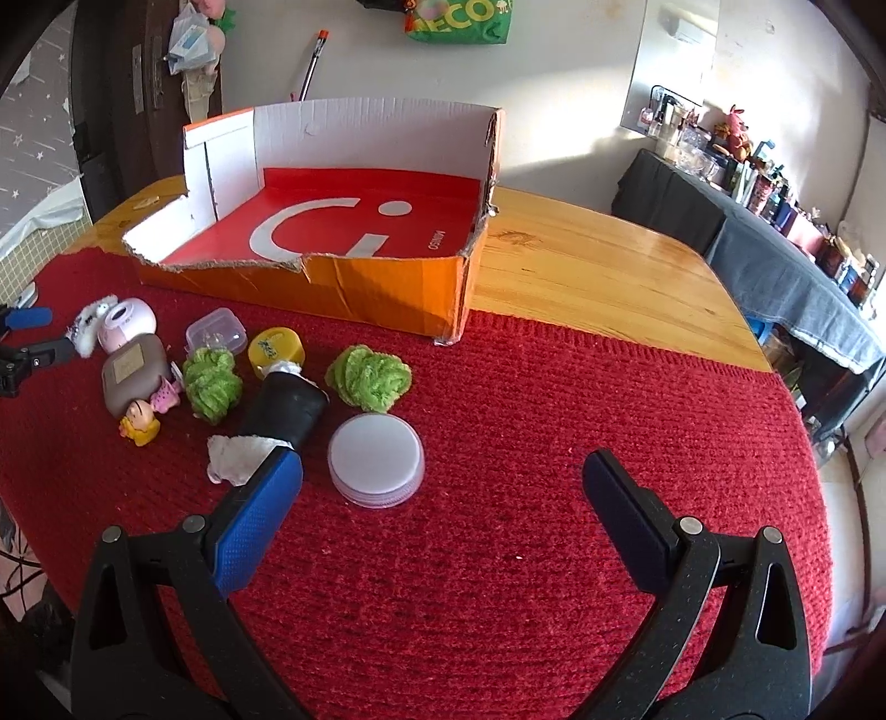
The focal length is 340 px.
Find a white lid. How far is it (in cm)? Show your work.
Pixel: (377, 460)
Opposite edges: (327, 461), (425, 461)
Size in pixels = 425 - 327 = 98 px
Actual size ≈ 3.9 cm
Depth = focal length × actual size / size in pixels = 340 × 3.9 / 98 = 13.5 cm
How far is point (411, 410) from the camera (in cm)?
16.8
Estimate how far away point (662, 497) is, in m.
0.14
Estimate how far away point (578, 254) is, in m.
0.31
